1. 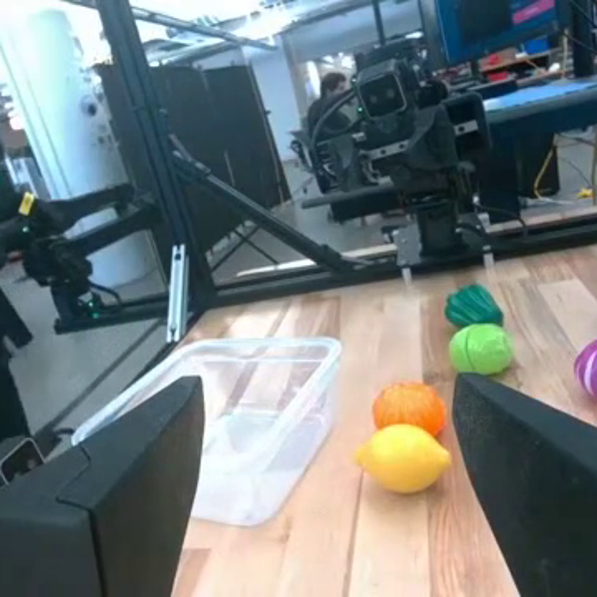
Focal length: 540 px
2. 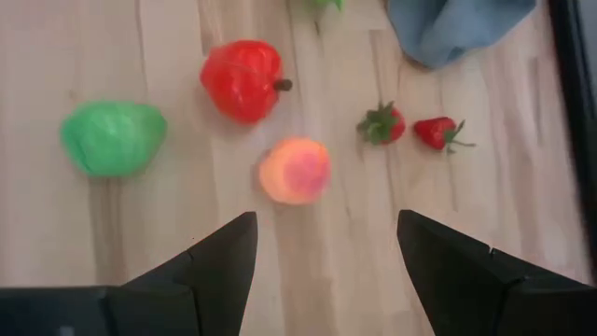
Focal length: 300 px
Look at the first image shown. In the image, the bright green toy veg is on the right.
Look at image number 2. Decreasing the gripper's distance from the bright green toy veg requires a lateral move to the left.
